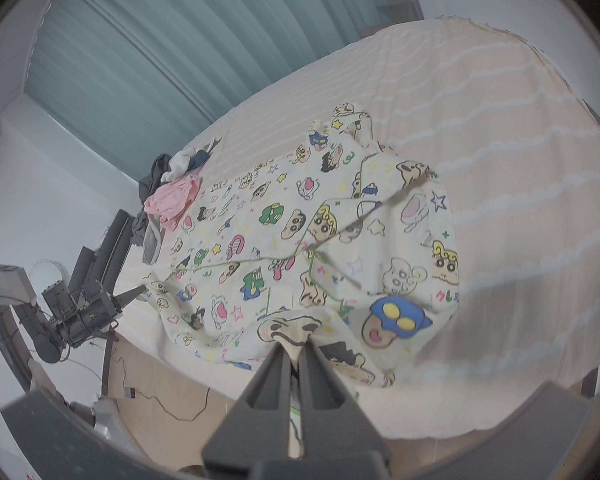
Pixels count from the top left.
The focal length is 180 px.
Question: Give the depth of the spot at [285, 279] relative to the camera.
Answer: ~24.0 centimetres.

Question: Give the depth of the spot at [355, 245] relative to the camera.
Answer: ~20.9 centimetres.

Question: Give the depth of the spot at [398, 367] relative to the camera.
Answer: ~14.2 centimetres.

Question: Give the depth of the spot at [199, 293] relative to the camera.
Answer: ~32.1 centimetres.

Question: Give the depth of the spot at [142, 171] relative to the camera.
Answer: ~177.0 centimetres.

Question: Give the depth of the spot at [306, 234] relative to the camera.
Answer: ~23.7 centimetres.

